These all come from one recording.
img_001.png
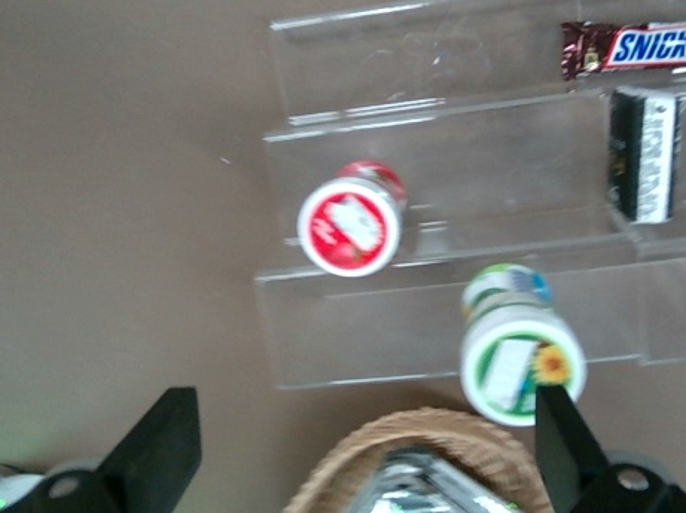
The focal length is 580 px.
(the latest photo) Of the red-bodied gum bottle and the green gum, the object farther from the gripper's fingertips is the red-bodied gum bottle.
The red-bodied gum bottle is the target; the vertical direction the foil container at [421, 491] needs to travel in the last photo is up.
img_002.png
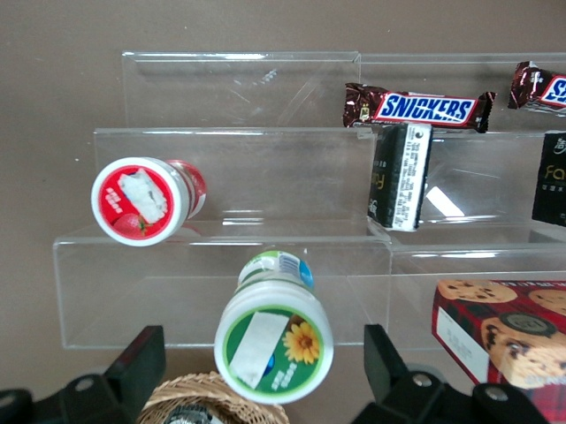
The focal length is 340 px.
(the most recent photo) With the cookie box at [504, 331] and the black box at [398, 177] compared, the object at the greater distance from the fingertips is the black box.
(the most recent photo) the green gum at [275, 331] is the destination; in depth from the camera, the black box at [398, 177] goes closer
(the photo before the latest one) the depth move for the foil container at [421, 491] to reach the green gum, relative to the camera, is closer
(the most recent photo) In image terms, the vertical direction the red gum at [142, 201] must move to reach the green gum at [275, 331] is down.
